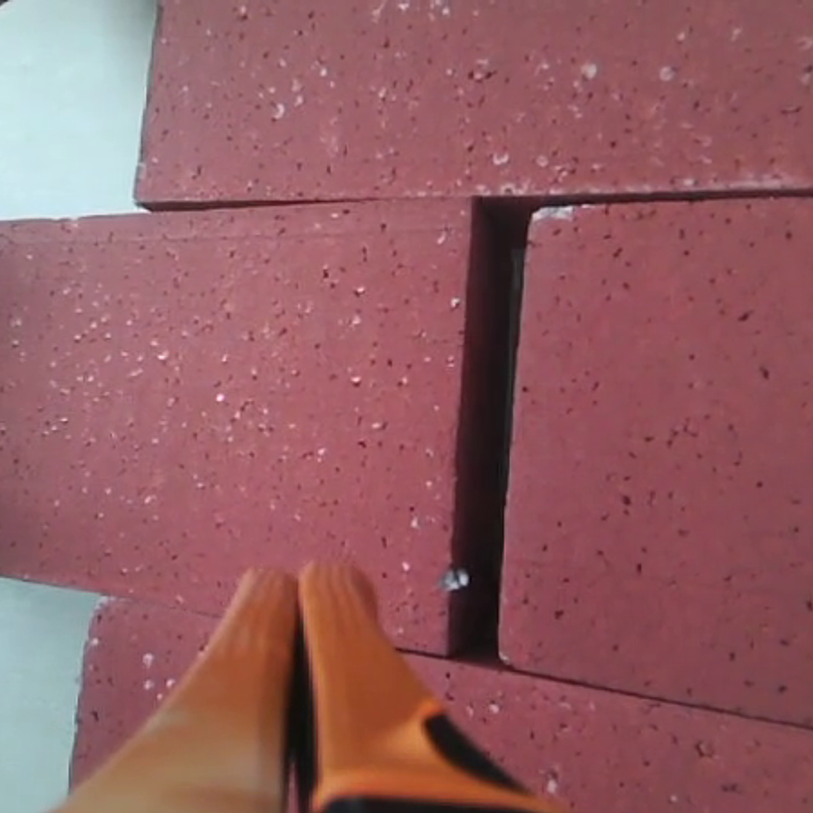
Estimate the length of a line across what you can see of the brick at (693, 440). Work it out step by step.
True span: about 11.7 cm
Endpoints: (693, 205), (693, 703)
Span in the image = 703 - 205 = 498 px
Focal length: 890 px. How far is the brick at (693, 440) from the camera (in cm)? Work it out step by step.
Distance from the camera = focal length * true span / span in the image = 890 * 11.7 / 498 = 20.9 cm
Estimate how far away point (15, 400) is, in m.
0.295
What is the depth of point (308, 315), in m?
0.256
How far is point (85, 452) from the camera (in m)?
0.281
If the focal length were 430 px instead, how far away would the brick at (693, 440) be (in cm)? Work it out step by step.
Distance from the camera = focal length * true span / span in the image = 430 * 11.7 / 498 = 10.1 cm
